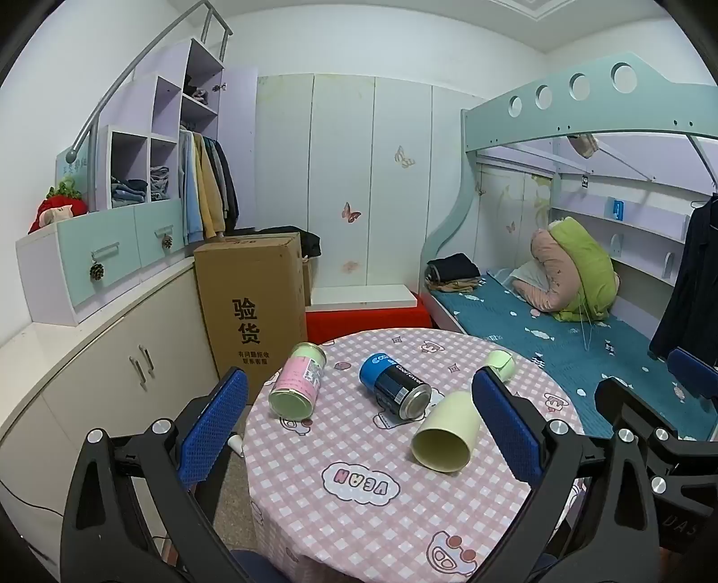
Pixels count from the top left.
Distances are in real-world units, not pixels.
Question: How far is it from the spot at pixel (342, 185) over to the spot at pixel (235, 476)?
Answer: 5.6 feet

Question: Work out how much farther the spot at pixel (343, 155) lies from the camera than the spot at pixel (590, 323) does.
Answer: 1.4 feet

Question: how far the spot at pixel (287, 166) from the spot at pixel (343, 155)
Answer: 1.2 feet

Question: The spot at pixel (334, 75) — depth?
Answer: 4.6 feet

Question: Please tell me the depth of the spot at pixel (235, 476) as seen from the camera.
Answer: 2.9 feet

Question: What's the depth to the spot at pixel (342, 185)?
Answer: 5.5 feet

Question: Estimate how far the spot at pixel (590, 323) lies from the spot at pixel (334, 75) in the physical scene.
Answer: 7.3 feet

Question: Need depth of the spot at pixel (566, 315) from the camera.
Answer: 4.2 feet

